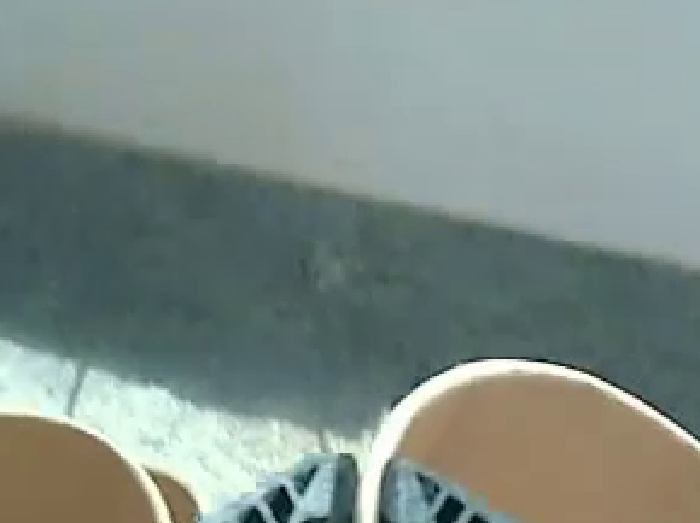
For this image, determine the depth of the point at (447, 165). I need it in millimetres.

roughly 468 mm

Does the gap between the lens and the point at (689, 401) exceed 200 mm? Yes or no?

yes

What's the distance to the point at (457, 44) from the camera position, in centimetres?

roughly 41.7 cm

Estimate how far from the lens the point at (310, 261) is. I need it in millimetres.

roughly 467 mm

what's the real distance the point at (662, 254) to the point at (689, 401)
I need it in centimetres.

roughly 7.3 cm

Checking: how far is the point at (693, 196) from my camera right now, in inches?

roughly 17.7 in

